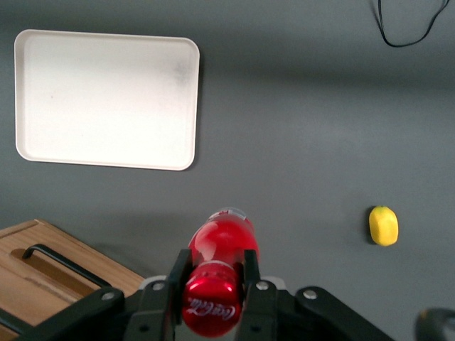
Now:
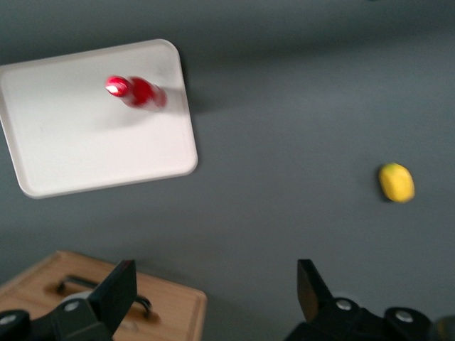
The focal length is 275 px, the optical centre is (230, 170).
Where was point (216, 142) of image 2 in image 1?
[216, 147]
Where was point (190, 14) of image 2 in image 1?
[220, 22]
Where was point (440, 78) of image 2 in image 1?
[443, 134]
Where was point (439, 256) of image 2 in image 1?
[412, 309]
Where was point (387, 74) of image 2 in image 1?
[394, 119]
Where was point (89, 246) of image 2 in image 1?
[68, 220]
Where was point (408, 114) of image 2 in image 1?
[407, 162]
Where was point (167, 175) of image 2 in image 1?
[161, 168]
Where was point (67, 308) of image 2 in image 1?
on the gripper
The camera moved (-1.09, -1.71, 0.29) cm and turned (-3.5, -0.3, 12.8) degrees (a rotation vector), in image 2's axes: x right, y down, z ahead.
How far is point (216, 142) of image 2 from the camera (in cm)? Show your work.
Same point in image 1: (216, 147)
Lens distortion: small
Without the rotation = (216, 147) rotated by (3.5, 0.3, -12.8) degrees = (211, 134)
Shift in y = 134 - 142 = -8 px, too small to triangulate
Estimated depth ≈ 56.7 cm
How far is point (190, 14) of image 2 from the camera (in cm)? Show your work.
Same point in image 1: (220, 22)
Lens distortion: small
Without the rotation = (220, 22) rotated by (3.5, 0.3, -12.8) degrees = (186, 6)
Shift in y = 6 - 14 = -8 px, too small to triangulate
Estimated depth ≈ 52.8 cm
